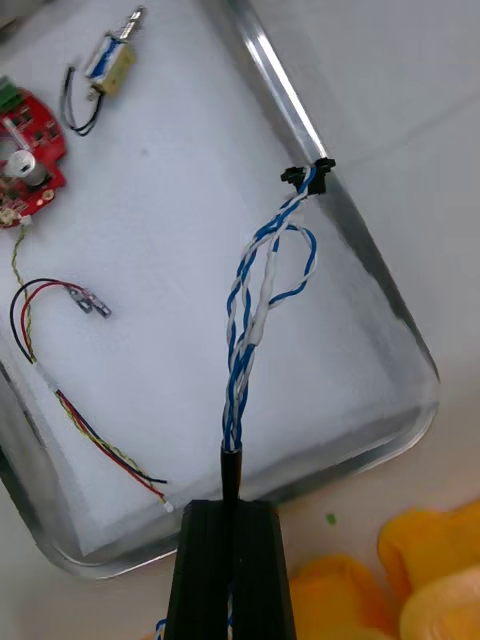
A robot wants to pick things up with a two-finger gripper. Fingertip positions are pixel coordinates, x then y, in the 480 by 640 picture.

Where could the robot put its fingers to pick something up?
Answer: [[85, 55], [137, 85]]

